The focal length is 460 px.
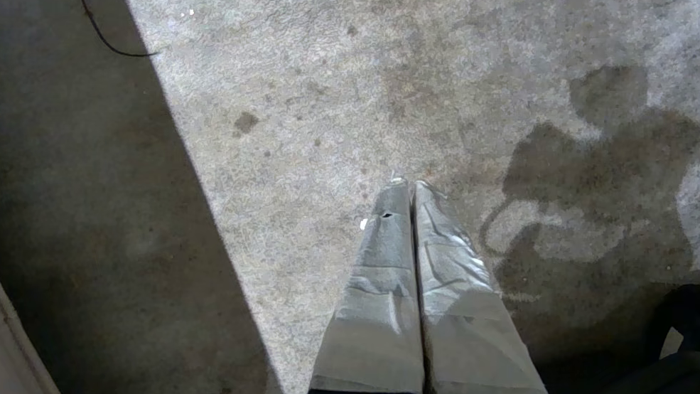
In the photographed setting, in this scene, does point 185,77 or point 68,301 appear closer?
point 185,77

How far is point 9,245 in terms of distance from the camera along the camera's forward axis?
532 millimetres

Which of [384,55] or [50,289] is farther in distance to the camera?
[50,289]

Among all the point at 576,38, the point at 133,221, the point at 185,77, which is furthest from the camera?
the point at 133,221

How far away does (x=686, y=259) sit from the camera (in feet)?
1.540

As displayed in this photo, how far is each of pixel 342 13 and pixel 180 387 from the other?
0.466 meters

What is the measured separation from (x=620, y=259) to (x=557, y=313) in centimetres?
8.8

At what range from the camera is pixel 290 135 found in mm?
474

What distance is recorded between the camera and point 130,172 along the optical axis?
499 mm

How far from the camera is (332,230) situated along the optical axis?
49.4 cm

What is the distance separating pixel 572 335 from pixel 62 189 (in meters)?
0.586

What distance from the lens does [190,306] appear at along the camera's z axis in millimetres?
530

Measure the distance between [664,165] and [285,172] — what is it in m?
0.384

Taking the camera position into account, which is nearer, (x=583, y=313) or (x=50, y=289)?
(x=583, y=313)

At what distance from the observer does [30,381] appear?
400mm

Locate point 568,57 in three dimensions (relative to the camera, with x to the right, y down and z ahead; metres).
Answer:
(0.207, -0.132, 0.433)

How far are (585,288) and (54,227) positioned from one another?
1.937 ft

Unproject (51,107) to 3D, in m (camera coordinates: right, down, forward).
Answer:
(-0.309, -0.093, 0.491)

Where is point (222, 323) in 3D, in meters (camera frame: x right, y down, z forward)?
(-0.148, 0.146, 0.532)

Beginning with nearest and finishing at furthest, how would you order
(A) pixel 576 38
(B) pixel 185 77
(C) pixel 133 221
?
(A) pixel 576 38, (B) pixel 185 77, (C) pixel 133 221

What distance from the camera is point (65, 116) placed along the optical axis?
49.1cm

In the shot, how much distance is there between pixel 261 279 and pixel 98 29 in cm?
30.1

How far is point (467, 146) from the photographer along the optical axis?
1.512 ft
